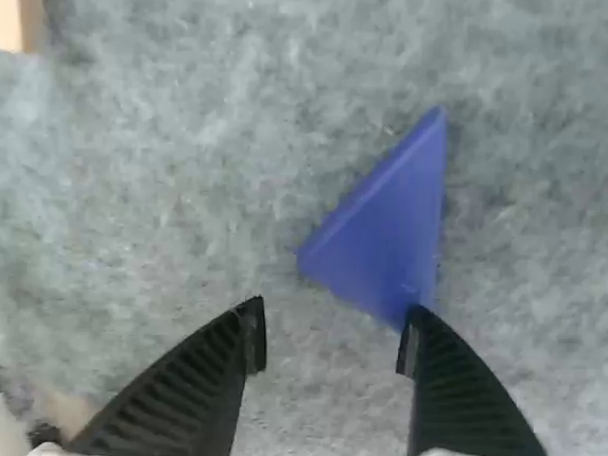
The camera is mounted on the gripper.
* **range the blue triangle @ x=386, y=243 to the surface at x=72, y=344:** 10.1 cm
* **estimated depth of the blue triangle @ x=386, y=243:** 11.4 cm
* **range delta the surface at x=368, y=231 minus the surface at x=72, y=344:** -3.3 cm
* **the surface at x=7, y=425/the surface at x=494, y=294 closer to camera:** the surface at x=494, y=294
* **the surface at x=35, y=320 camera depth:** 14.3 cm
